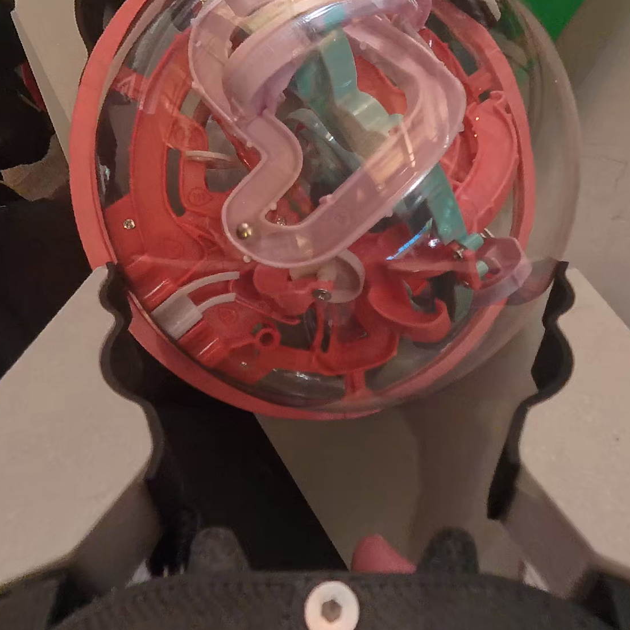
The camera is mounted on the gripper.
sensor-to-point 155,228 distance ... 127 mm
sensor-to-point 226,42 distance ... 108 mm
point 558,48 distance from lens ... 258 mm
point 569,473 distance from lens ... 68 mm
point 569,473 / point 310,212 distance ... 74 mm
